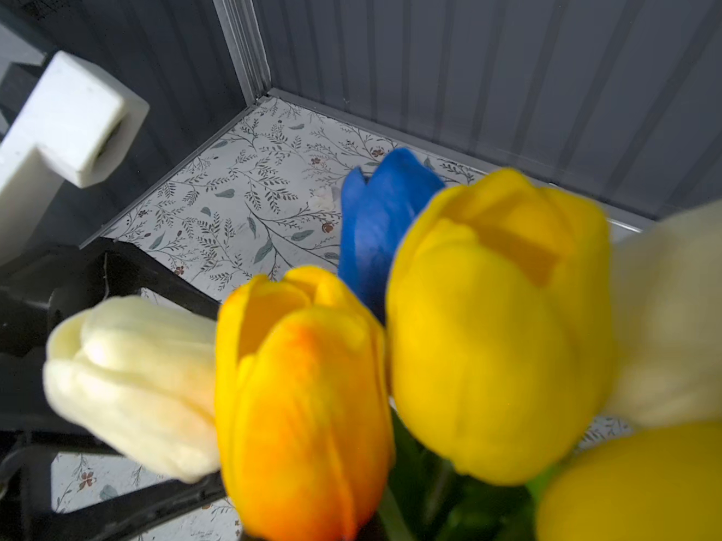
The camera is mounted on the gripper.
Depth estimate for the spot at (x=330, y=144), please.
About 56.5cm

Depth estimate for the spot at (x=248, y=214), please.
About 50.1cm

Depth estimate for the spot at (x=49, y=184), please.
About 11.0cm

Depth estimate for the spot at (x=544, y=13), please.
About 37.4cm

Depth estimate for the spot at (x=268, y=127), please.
About 60.5cm

